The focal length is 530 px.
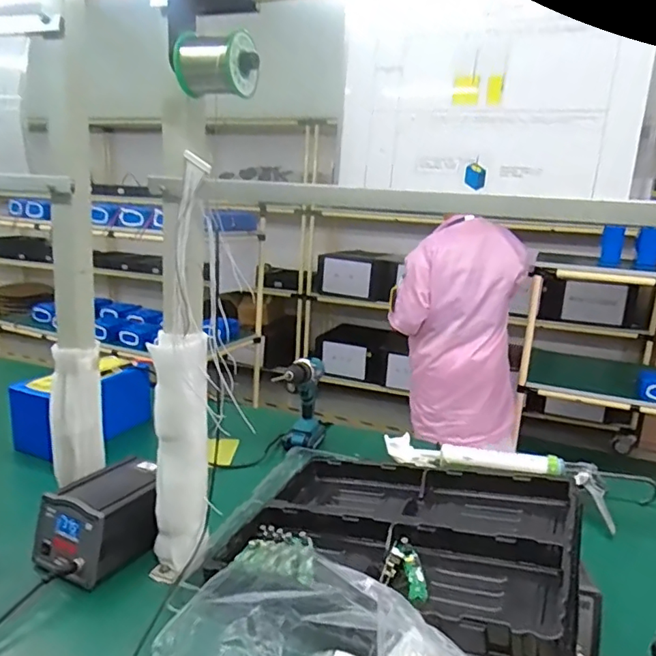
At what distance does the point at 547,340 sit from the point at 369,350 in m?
0.914

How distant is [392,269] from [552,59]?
219.8 cm

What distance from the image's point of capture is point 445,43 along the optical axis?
54.5cm

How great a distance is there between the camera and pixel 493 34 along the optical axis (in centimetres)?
52.7

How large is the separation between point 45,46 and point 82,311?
399mm

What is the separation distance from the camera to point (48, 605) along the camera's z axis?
2.301ft

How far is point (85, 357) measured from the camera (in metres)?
0.823

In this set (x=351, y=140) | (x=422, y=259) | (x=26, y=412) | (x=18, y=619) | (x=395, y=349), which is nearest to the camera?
(x=351, y=140)

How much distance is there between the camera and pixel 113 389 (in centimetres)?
120.6

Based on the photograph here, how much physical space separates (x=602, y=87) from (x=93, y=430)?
820mm

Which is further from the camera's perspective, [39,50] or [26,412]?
[26,412]

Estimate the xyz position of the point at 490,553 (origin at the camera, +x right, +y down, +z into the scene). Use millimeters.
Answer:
(219, 303, 714)

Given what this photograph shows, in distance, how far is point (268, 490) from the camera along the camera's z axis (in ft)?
3.106

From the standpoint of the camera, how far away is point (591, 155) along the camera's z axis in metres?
0.511

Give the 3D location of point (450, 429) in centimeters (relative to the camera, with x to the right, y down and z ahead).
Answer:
(43.0, 35.6, 186.6)

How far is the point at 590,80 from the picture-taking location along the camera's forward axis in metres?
0.502

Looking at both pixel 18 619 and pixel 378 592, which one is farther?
pixel 18 619

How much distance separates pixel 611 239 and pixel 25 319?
2.401 meters

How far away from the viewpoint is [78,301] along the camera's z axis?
823mm

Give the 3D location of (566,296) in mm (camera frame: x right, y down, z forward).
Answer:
(1143, -152, 2549)

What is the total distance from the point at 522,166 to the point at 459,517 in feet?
1.799

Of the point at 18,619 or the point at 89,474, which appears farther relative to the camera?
the point at 89,474

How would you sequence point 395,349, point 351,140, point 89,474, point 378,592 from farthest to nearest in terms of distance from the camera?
point 395,349 → point 89,474 → point 351,140 → point 378,592
